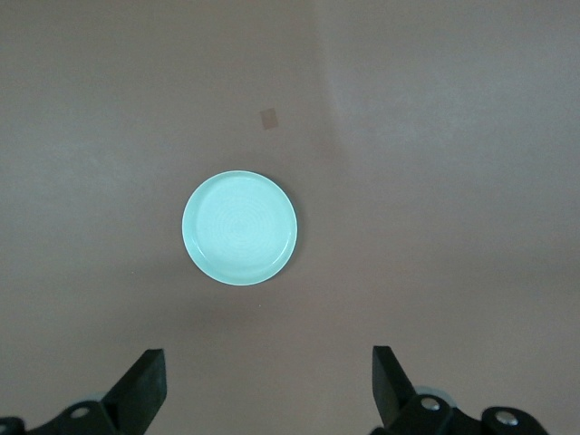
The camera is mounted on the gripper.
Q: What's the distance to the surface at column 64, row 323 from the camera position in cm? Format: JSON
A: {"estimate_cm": 61}
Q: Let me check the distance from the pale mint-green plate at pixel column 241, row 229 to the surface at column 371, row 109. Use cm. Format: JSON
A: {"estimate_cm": 28}
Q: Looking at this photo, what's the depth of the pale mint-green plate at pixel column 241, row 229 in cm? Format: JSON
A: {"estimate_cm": 57}
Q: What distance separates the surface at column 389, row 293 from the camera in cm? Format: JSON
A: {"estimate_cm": 58}
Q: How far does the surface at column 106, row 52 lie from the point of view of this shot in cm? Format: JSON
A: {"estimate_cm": 55}
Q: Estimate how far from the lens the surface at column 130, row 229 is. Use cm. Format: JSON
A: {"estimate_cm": 58}
